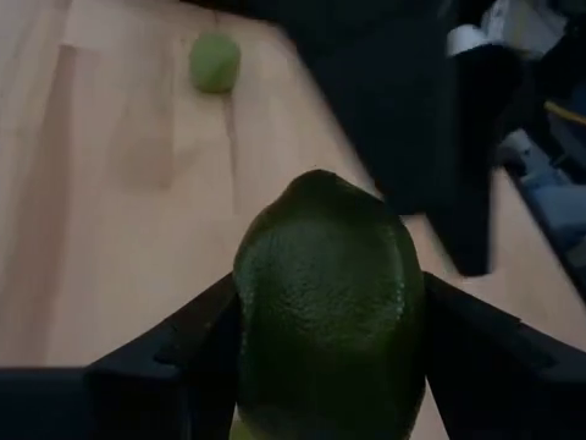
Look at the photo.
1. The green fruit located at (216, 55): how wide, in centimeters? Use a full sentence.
The green fruit located at (216, 55) measures 4.3 cm across.
